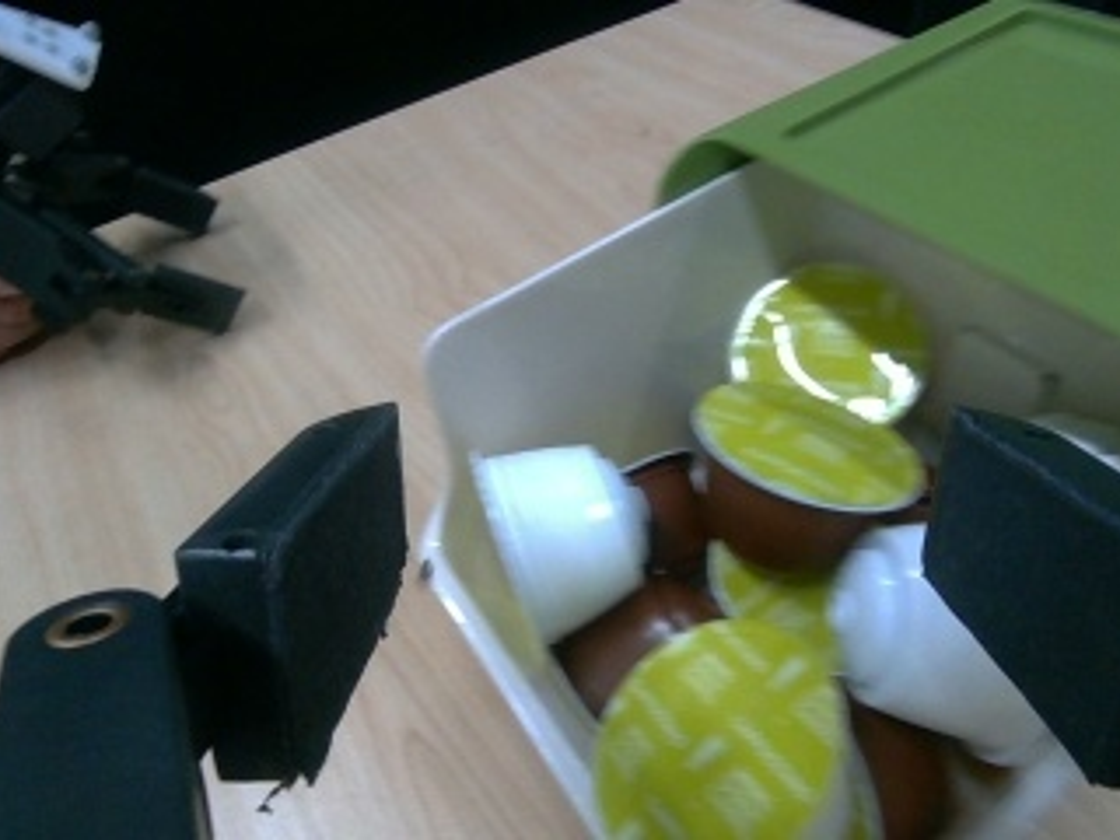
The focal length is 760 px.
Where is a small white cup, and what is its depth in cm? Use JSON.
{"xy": [922, 673], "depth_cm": 14.9}
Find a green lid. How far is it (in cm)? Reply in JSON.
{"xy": [1100, 148], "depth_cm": 18.0}
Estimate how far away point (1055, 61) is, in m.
0.210
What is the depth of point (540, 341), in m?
0.192
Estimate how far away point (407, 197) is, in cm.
42.6
